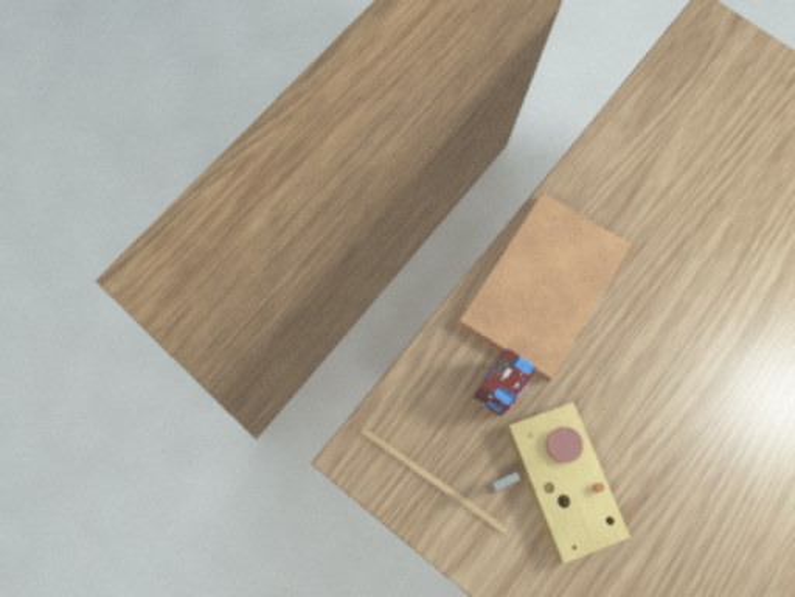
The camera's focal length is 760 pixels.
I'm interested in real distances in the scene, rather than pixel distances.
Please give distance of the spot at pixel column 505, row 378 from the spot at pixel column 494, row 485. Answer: about 13.8 cm
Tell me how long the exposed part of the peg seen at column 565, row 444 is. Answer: about 1.3 cm
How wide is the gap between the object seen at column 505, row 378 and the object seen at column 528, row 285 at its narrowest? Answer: about 1.3 cm
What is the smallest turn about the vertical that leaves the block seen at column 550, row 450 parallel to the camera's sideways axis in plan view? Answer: about 70°
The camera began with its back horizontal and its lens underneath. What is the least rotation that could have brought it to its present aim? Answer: about 18°
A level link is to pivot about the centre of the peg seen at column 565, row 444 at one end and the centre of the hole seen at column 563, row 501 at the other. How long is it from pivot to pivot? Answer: about 7.3 cm
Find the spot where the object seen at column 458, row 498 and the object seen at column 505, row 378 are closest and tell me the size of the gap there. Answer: about 12.1 cm
